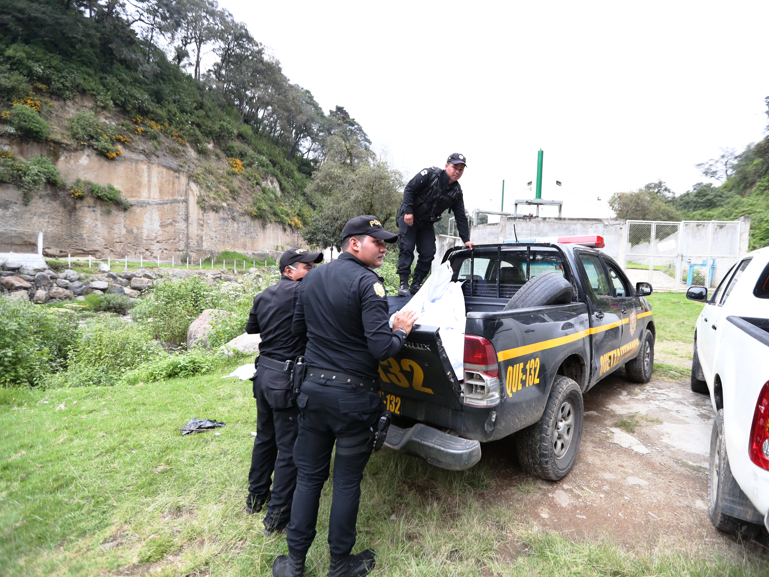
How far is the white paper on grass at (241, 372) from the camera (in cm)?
332.4
